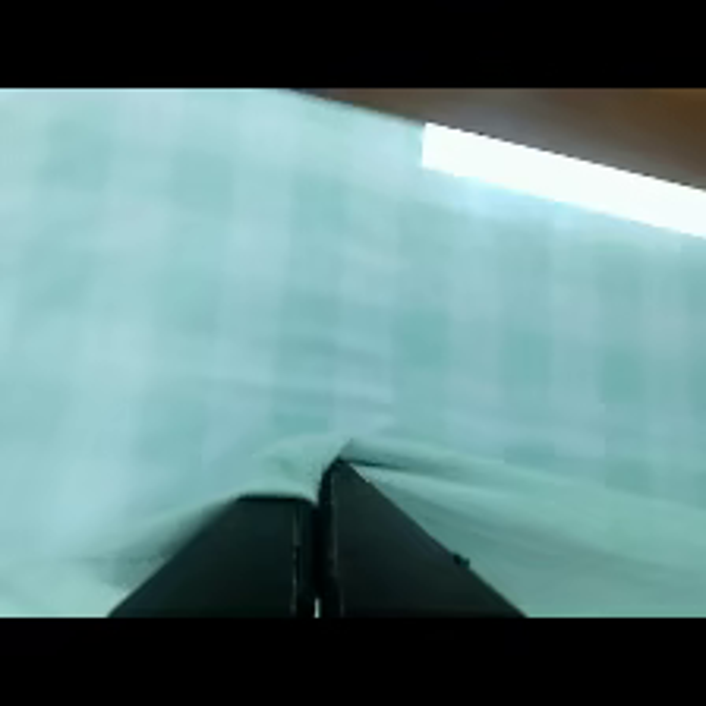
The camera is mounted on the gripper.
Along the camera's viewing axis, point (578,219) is 21.7 inches out.
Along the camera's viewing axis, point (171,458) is 16.8 inches out.
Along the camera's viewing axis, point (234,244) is 18.7 inches out.
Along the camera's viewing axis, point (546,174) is 21.6 inches out.
